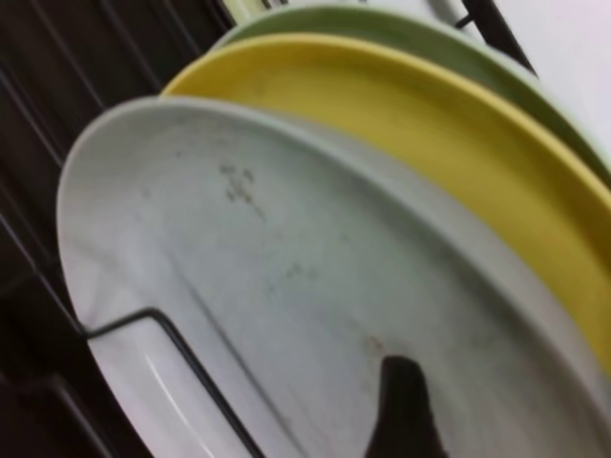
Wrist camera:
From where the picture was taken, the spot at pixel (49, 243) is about 24.9 cm away.
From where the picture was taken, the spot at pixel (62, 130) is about 26.3 cm away.
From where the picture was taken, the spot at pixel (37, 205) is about 25.0 cm away.
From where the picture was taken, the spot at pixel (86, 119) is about 26.9 cm away.
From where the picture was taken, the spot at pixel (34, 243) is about 24.5 cm away.
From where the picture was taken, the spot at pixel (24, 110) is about 25.7 cm away.
